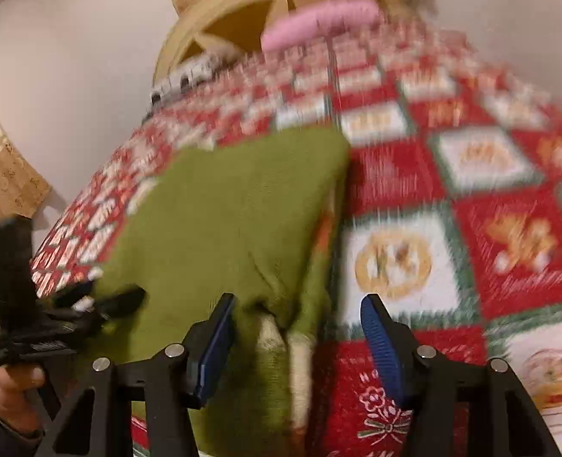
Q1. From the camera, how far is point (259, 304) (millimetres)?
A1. Approximately 129 millimeters.

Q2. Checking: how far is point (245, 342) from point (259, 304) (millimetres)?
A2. Approximately 21 millimeters.

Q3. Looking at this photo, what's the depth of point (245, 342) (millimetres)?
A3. Approximately 119 millimeters.

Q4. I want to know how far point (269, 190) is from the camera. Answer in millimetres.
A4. Approximately 186 millimeters.

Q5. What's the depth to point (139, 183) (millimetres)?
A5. Approximately 466 millimeters.

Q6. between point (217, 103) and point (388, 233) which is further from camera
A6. Point (217, 103).

